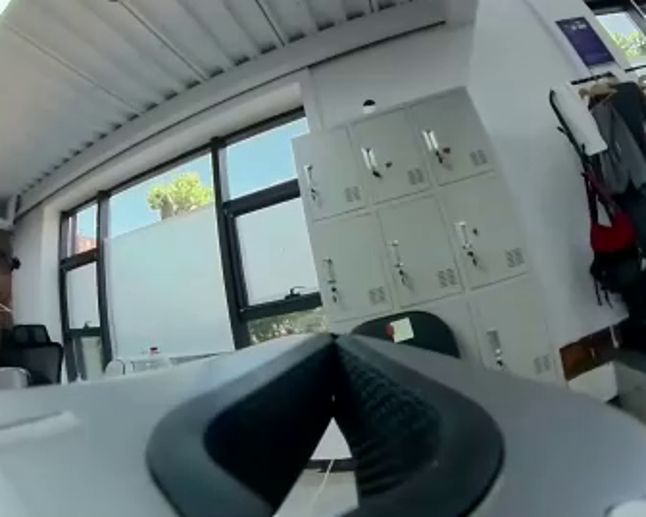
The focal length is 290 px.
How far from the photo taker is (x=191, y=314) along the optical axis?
237.3 centimetres

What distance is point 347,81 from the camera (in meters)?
1.786

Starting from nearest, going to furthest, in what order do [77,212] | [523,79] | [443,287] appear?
[443,287], [523,79], [77,212]

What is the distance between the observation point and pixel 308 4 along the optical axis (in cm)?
148.8

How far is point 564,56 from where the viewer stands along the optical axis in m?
1.305

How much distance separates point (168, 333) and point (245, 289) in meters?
0.904

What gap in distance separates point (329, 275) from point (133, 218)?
8.200 feet

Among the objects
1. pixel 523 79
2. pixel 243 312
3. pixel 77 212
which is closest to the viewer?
pixel 523 79

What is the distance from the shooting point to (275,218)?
2.184 meters

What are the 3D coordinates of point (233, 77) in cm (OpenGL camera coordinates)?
(-72.0, 137.0, -192.3)

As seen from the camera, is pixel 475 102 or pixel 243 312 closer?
pixel 475 102

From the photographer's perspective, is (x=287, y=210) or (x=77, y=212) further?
(x=77, y=212)

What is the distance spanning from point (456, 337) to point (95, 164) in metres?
3.360

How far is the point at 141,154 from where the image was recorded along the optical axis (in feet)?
7.673

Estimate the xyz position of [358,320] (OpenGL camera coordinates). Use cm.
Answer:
(14.5, -25.6, -121.1)

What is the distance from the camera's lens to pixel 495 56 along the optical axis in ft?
4.816

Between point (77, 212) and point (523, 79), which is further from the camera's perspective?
point (77, 212)

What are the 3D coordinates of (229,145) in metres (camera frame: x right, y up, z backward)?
(-0.850, 0.988, -2.404)

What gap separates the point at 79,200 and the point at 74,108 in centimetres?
141.6

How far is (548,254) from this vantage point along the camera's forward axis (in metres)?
1.378

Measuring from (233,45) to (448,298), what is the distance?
85.09 inches

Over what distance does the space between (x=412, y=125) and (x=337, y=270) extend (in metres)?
0.733

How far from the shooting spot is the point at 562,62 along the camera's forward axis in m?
1.314
